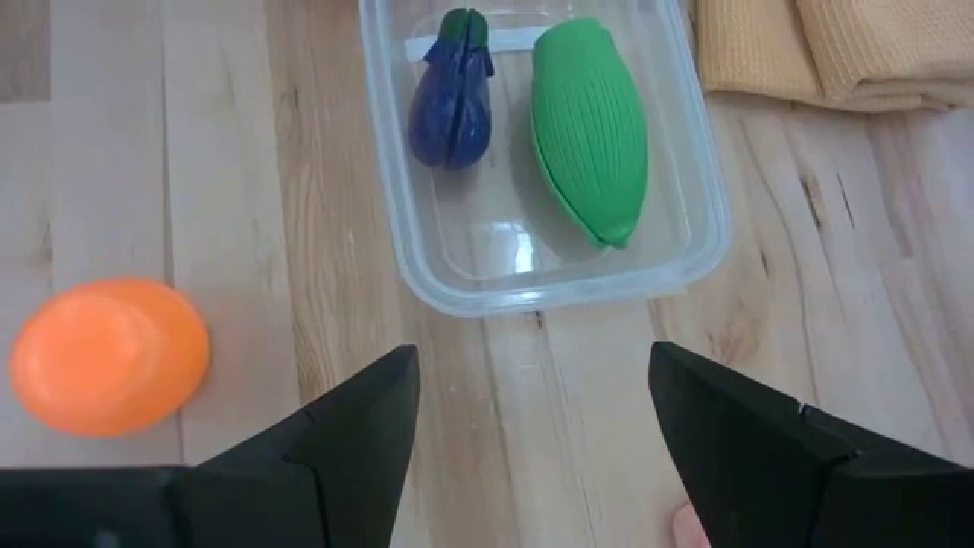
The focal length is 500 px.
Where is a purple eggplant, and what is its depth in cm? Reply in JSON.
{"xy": [452, 110], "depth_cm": 19.1}
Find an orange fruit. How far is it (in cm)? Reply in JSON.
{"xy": [107, 353], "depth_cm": 14.9}
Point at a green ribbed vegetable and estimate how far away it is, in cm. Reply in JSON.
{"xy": [586, 128], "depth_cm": 19.0}
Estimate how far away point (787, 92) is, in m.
0.245
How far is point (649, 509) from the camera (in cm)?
20.8
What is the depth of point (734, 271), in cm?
23.6
